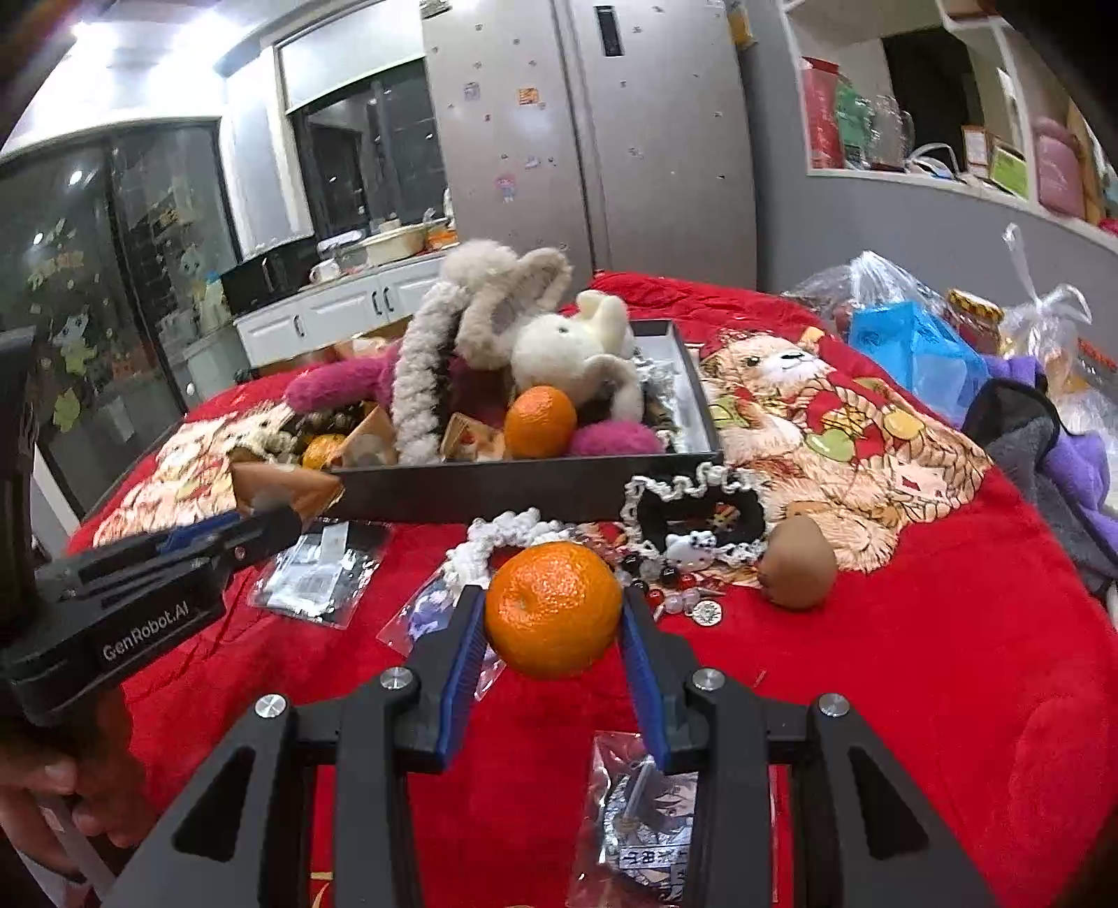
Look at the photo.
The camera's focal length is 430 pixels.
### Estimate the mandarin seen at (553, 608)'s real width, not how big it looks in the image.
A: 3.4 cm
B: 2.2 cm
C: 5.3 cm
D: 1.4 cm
A: 3.4 cm

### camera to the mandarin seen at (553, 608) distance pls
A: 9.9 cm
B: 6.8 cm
A: 9.9 cm

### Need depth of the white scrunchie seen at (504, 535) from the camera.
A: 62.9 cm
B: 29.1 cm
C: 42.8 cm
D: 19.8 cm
D: 19.8 cm

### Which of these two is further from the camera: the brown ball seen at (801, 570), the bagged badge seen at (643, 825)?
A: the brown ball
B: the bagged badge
A: the brown ball

